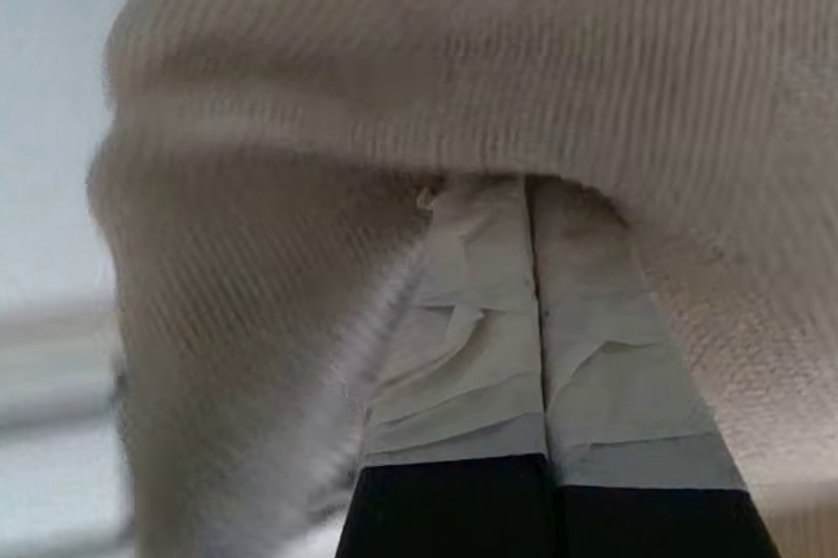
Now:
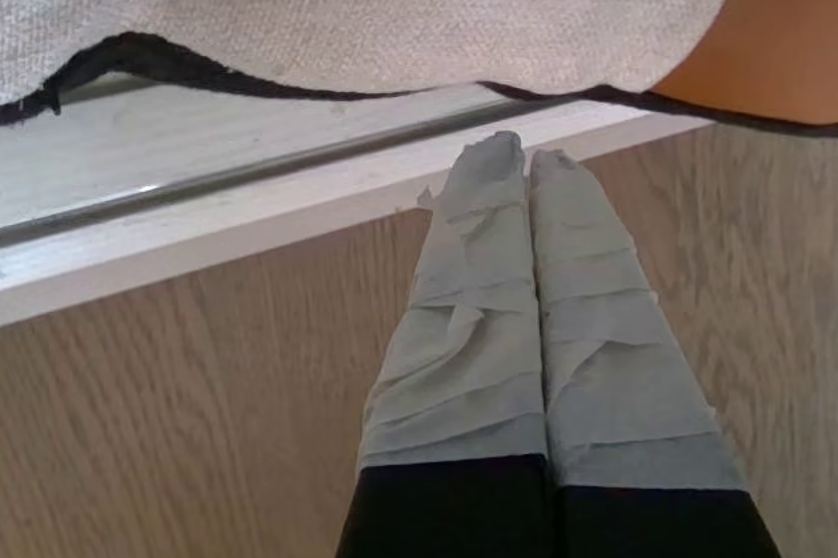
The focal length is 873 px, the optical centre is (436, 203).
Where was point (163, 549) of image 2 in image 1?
out of view
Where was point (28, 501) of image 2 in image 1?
out of view
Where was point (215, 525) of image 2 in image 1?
out of view
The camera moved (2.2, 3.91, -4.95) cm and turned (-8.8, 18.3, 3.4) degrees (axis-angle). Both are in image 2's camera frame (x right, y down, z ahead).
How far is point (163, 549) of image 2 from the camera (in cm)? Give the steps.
Match in image 1: out of view, so can't triangulate
Depth: about 40.4 cm
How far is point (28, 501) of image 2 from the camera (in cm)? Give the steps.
Match in image 1: out of view, so can't triangulate
Depth: about 37.0 cm
